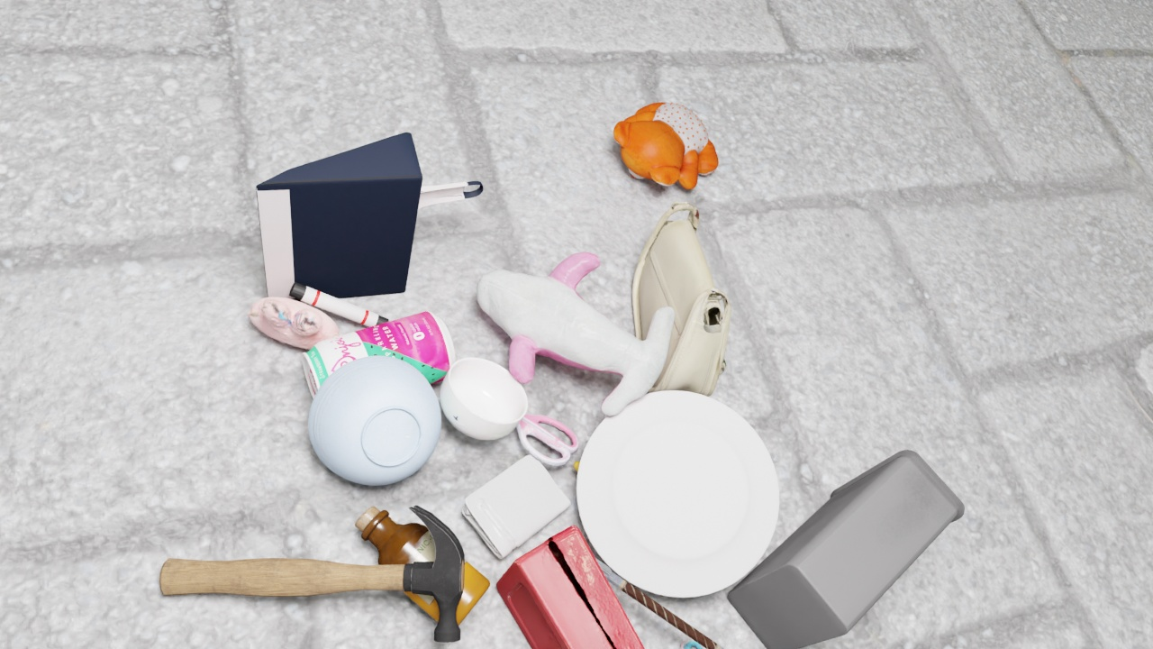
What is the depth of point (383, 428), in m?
0.88
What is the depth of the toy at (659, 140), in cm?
129.2
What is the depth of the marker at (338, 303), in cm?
103.0
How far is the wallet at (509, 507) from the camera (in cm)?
97.5
